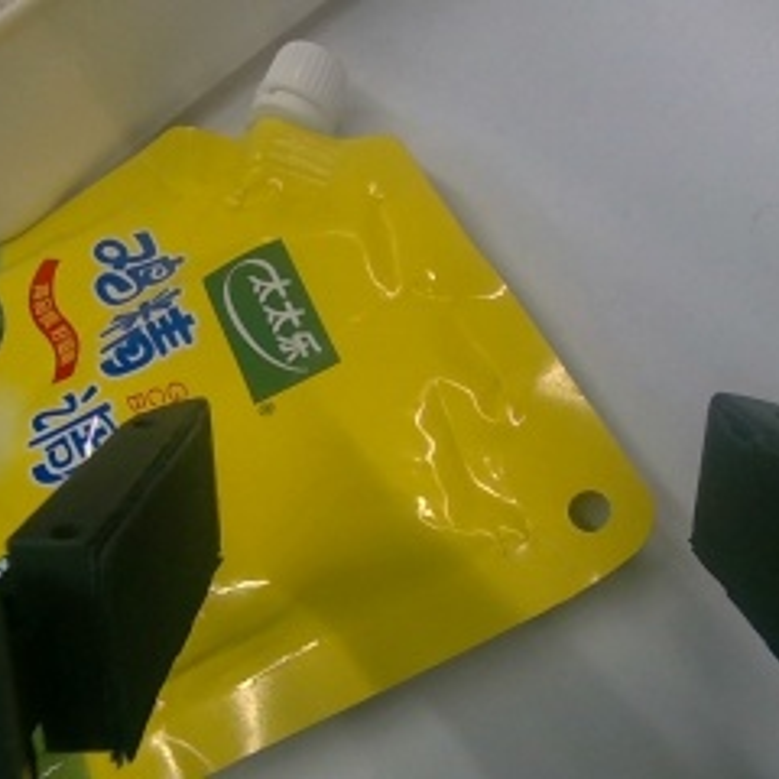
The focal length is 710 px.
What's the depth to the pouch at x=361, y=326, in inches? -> 5.4 inches
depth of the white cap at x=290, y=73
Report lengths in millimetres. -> 165 millimetres
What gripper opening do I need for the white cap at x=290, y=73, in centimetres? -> 1.8 centimetres
